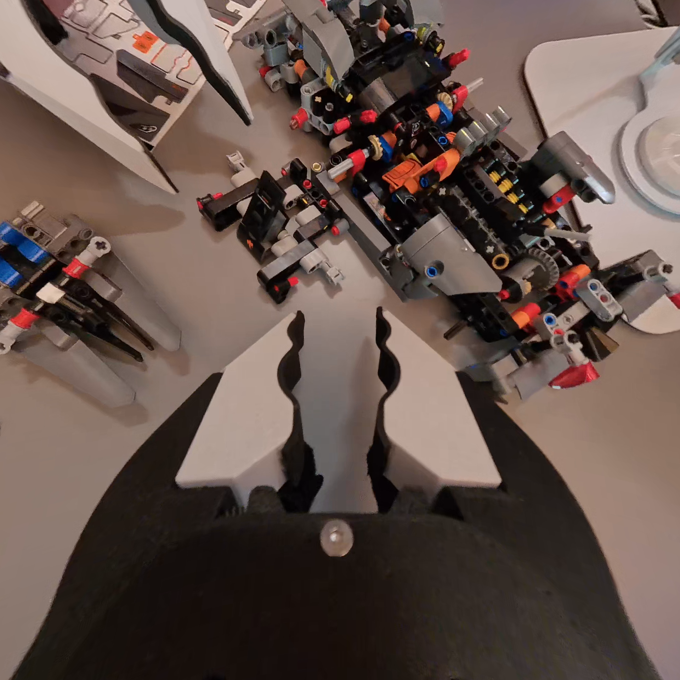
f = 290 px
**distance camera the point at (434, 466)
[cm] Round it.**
7 centimeters

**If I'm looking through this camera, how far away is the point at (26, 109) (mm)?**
177 millimeters

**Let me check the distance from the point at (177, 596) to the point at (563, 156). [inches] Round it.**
9 inches

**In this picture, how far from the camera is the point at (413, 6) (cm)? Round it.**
15 centimeters

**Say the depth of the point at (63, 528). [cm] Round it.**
14 centimeters

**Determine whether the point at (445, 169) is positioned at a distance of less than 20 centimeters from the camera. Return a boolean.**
true

